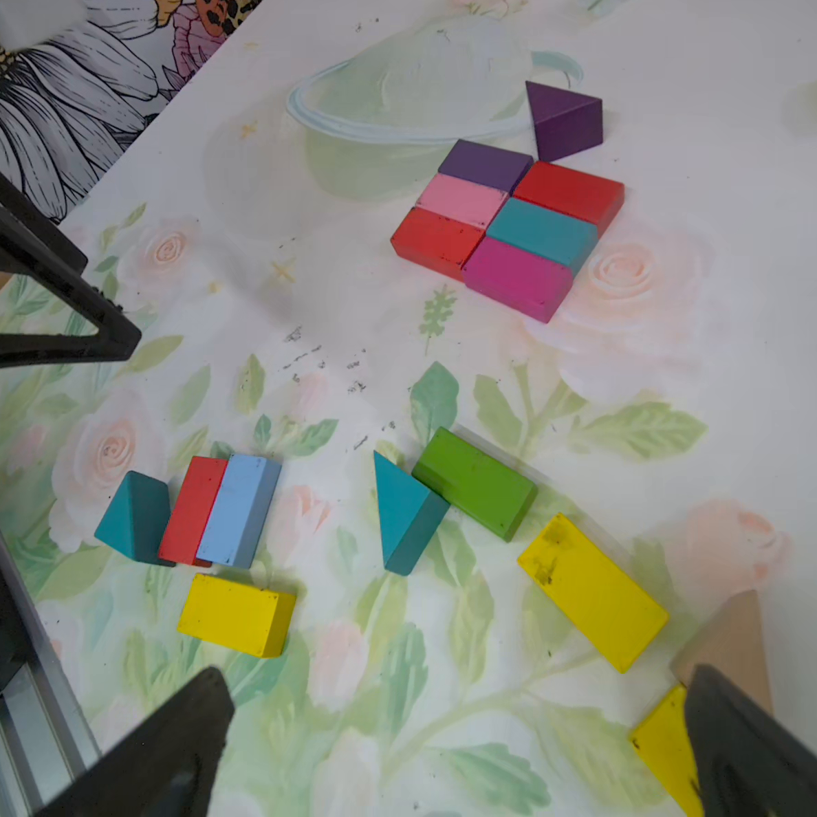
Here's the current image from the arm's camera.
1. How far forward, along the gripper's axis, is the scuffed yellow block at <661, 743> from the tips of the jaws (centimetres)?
roughly 4.3 centimetres
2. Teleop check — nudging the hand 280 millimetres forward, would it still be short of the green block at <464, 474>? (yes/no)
no
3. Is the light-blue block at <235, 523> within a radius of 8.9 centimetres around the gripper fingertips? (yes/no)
no
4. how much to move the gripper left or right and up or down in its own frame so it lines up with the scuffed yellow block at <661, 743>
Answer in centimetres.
right: 7.7 centimetres and down: 9.0 centimetres
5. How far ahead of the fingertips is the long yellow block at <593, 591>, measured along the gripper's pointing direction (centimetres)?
roughly 8.4 centimetres
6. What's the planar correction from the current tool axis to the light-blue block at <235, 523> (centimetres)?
left: 12.7 centimetres and down: 7.8 centimetres
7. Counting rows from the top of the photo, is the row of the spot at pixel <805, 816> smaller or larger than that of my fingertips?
larger
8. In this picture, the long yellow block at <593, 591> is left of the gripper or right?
right
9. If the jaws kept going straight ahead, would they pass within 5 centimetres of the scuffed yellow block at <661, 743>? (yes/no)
no
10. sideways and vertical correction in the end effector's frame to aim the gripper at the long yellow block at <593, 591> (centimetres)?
right: 5.8 centimetres and down: 6.1 centimetres
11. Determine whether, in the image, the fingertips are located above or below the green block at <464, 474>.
below
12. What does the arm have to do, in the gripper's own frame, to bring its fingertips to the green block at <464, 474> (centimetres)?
right: 0.3 centimetres, down: 3.9 centimetres and forward: 13.6 centimetres
